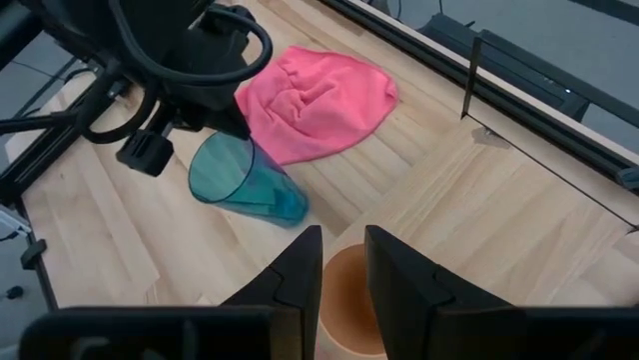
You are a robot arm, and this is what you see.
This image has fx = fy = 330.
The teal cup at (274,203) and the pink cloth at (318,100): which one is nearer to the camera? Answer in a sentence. Comparing how far the teal cup at (274,203) and the pink cloth at (318,100) are from the camera, the nearer is the teal cup.
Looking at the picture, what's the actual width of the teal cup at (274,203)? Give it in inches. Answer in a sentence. To fit around the teal cup at (274,203), the fingers should spread 2.9 inches.
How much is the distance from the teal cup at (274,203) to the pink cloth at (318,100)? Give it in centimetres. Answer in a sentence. The straight-line distance between the teal cup at (274,203) and the pink cloth at (318,100) is 18.8 centimetres.
